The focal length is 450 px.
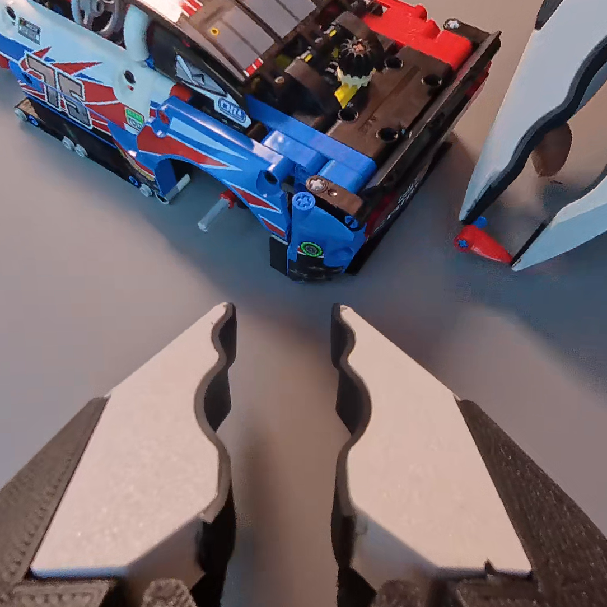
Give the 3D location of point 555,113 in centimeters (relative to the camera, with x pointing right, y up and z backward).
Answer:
(8.2, 6.0, -16.1)

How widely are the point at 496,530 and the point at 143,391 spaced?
0.071 meters

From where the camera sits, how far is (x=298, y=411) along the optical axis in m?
0.165

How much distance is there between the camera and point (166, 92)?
17.3cm

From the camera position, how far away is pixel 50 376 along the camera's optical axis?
0.167 metres

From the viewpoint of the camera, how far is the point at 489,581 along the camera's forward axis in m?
0.059

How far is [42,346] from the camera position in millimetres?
173

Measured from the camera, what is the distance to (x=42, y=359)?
17.0 cm

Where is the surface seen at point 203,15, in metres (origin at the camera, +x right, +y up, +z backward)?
(-0.034, 0.094, -0.161)

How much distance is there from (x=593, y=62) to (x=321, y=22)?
3.64 inches

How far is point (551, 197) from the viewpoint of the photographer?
217mm

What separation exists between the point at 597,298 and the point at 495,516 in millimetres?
158

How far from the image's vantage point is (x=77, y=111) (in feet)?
0.646

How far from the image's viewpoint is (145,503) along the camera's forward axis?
68 millimetres

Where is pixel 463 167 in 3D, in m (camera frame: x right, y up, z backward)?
(0.074, 0.061, -0.224)
